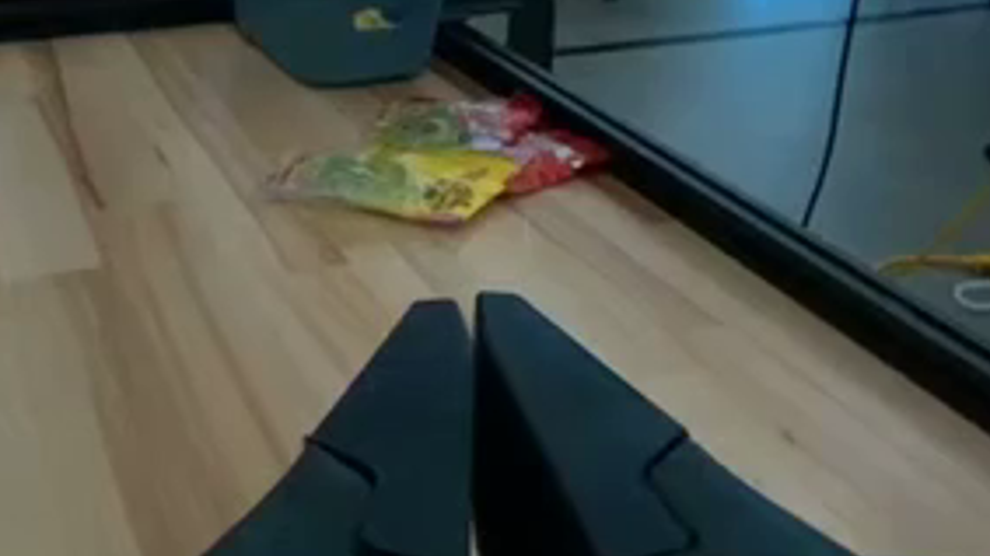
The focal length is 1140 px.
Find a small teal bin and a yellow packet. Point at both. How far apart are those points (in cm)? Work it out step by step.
Small teal bin: pixel (337, 22), depth ≈ 65.9 cm
Yellow packet: pixel (407, 183), depth ≈ 53.0 cm
Difference in the image plane ≈ 9.5 cm
Depth difference = 65.9 − 53.0 = 12.9 cm
Distance = √(difference in the image plane² + depth difference²) = √(9.5² + 12.9²) = 16.0 cm
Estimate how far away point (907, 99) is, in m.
3.127
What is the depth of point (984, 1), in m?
4.040
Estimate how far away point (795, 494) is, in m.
0.345
